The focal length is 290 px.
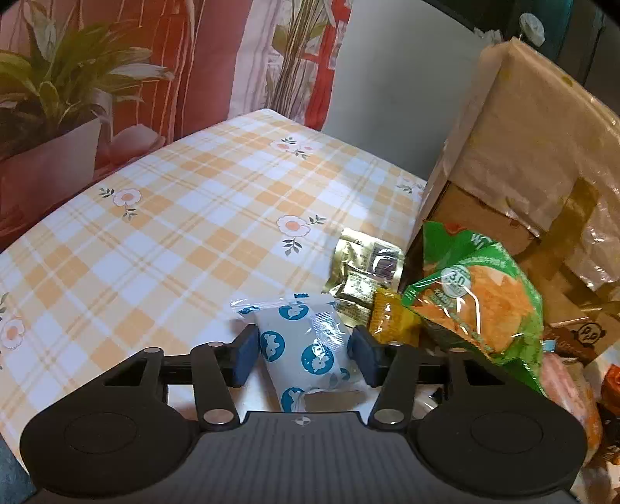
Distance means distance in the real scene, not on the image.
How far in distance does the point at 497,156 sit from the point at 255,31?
435mm

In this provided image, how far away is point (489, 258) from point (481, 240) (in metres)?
0.020

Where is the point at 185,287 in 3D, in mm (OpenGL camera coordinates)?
(-80, -17, -189)

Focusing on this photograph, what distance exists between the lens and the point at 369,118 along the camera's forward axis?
1119mm

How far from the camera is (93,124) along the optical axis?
9.50 inches

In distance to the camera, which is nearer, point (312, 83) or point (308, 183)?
point (308, 183)

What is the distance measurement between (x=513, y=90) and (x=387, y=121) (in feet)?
3.834

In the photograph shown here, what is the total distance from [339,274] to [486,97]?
0.590ft

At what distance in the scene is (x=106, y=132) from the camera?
0.266 meters

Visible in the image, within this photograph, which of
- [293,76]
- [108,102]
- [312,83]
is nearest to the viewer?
[108,102]

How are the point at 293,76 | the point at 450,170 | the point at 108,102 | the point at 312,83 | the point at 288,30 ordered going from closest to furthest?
the point at 450,170 → the point at 108,102 → the point at 288,30 → the point at 293,76 → the point at 312,83

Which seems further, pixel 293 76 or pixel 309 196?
pixel 293 76

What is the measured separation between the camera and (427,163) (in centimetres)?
141.3

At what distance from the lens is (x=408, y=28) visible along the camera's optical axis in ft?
2.720

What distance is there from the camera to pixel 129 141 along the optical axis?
0.309 m

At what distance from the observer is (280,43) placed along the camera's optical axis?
17.42 inches

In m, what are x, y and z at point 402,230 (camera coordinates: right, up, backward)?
(0.108, 0.035, -0.301)

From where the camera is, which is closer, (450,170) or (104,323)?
(104,323)

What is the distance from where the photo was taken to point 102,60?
19.8 cm

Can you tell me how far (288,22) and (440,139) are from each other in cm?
118.9

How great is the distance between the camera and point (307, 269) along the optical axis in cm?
22.7

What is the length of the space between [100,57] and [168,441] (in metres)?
0.350

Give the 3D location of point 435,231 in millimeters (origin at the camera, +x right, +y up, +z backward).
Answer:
(107, 25, -216)
